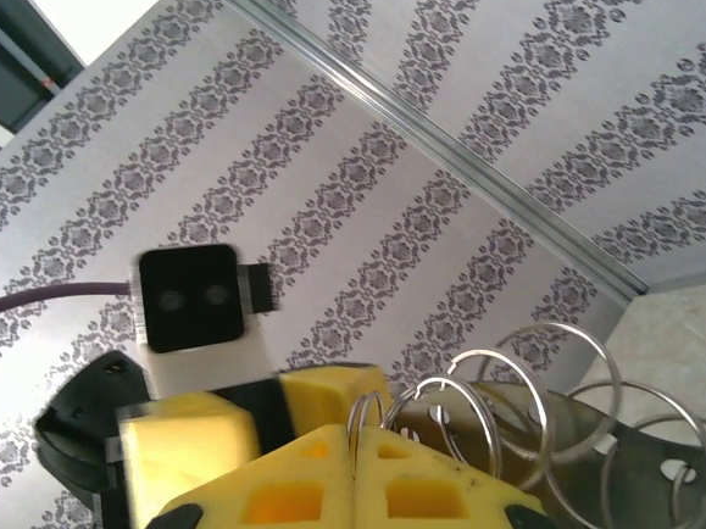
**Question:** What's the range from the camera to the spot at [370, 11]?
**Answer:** It's 679 millimeters away.

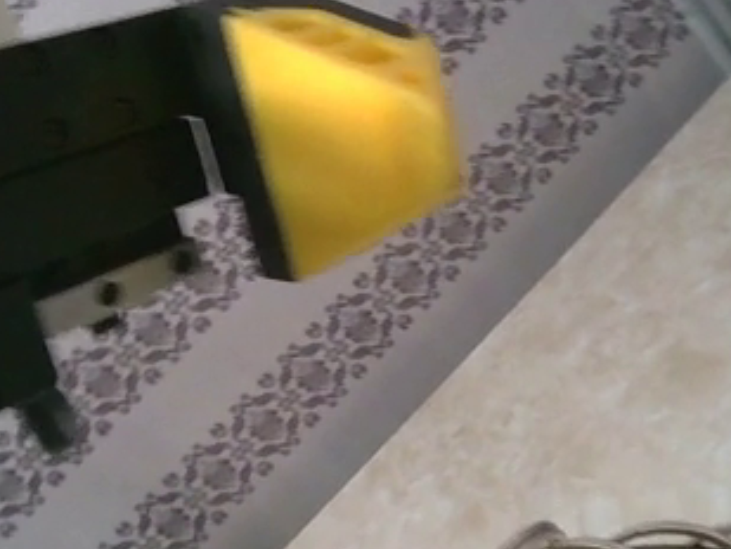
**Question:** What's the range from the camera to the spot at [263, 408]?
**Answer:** It's 811 millimeters away.

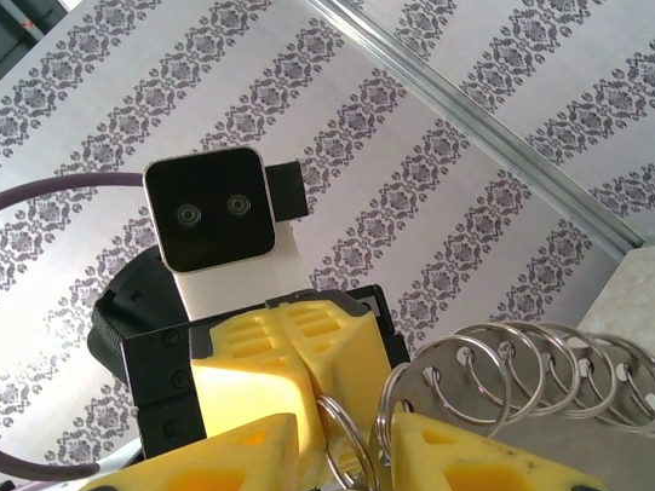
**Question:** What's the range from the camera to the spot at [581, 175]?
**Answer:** It's 739 millimeters away.

